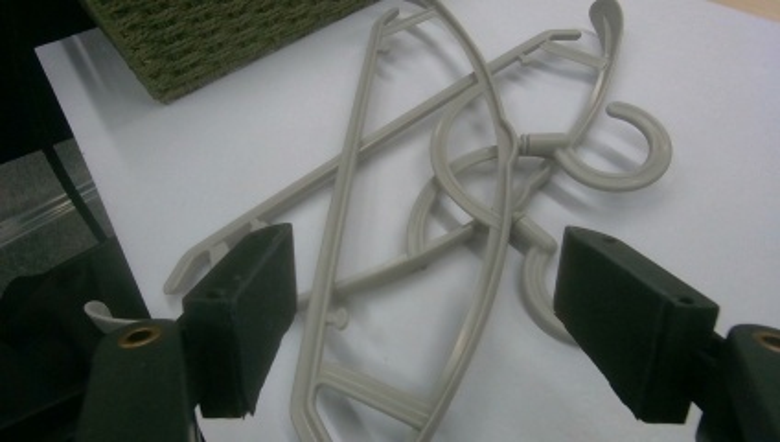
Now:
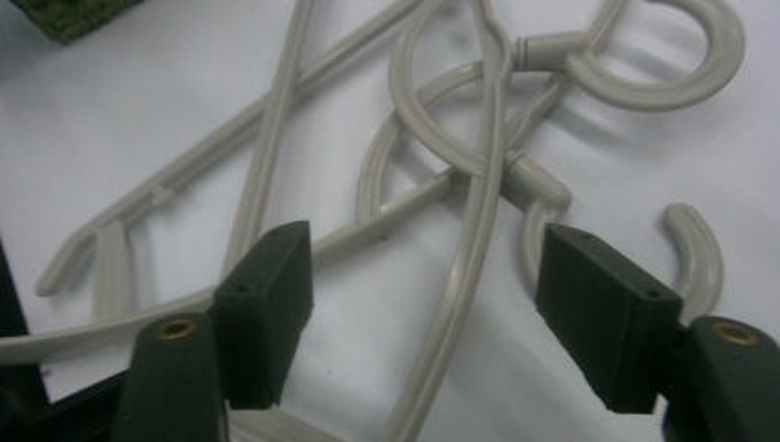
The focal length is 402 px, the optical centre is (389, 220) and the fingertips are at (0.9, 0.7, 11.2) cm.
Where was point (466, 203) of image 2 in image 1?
[485, 245]
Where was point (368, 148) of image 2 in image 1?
[415, 202]
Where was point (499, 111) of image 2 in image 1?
[508, 183]
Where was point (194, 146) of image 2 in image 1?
[282, 190]
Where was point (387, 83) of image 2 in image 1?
[428, 155]
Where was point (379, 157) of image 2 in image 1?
[423, 209]
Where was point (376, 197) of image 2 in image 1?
[420, 238]
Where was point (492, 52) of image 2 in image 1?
[503, 141]
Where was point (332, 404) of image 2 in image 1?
[387, 381]
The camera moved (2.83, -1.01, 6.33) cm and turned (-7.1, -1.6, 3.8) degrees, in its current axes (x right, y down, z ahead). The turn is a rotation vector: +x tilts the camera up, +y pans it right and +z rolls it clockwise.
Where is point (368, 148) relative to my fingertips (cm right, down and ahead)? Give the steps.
In image 1: (415, 202)
Lens distortion: small
With the camera's turn undone = (415, 202) rotated by (7.1, 1.6, -3.8) degrees = (424, 149)
Shift in x = 424 - 368 = 56 px
Pixels from centre = 424 - 389 = 35 px
Depth = (focal length * move right - pixels from centre * move ahead) / shift = (402 * 2.83 - 35 * 6.33) / 56 = (1137.66 - 221.55) / 56 = 916.11 / 56 = 16.4 cm
Right of the camera = (x - centre x) * depth / focal length = (368 - 389) * 16.4 / 402 = -0.9 cm
Down from the camera = (y - centre y) * depth / focal length = (148 - 220) * 16.4 / 402 = -2.9 cm
From the fingertips = (right, down, depth) - fingertips = (-0.9, -2.9, 16.4) - (0.9, 0.7, 11.2) = (-1.8, -3.6, 5.2) cm
Between the fingers? no
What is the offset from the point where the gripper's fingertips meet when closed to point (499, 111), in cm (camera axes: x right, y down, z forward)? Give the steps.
In image 1: (508, 183)
Lens distortion: small
With the camera's turn undone = (508, 183) rotated by (7.1, 1.6, -3.8) degrees = (518, 123)
Shift in x = 518 - 499 = 19 px
Pixels from centre = 518 - 389 = 129 px
Depth = (focal length * move right - pixels from centre * move ahead) / shift = (402 * 2.83 - 129 * 6.33) / 19 = (1137.66 - 816.57) / 19 = 321.09 / 19 = 16.9 cm
Right of the camera = (x - centre x) * depth / focal length = (499 - 389) * 16.9 / 402 = 4.6 cm
Down from the camera = (y - centre y) * depth / focal length = (111 - 220) * 16.9 / 402 = -4.6 cm
From the fingertips = (right, down, depth) - fingertips = (4.6, -4.6, 16.9) - (0.9, 0.7, 11.2) = (3.7, -5.3, 5.7) cm
Between the fingers? no
